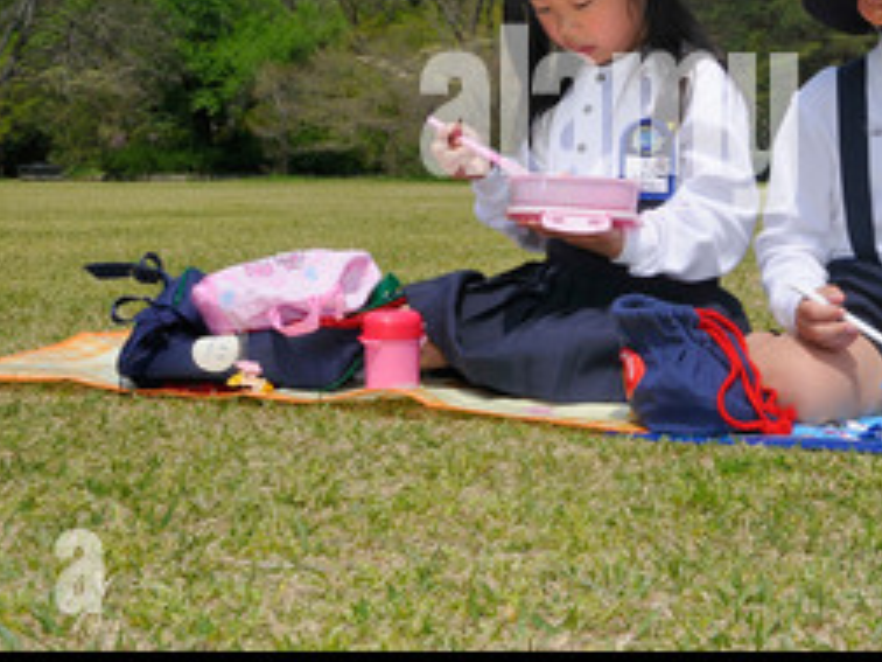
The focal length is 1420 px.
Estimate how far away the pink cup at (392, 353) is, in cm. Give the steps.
Endpoints: (392, 306), (392, 390)
Real size ≈ 24.6 cm
Size in the image = 390 - 306 = 84 px
Depth = focal length × real size / size in the image = 1420 × 24.6 / 84 = 415.9 cm
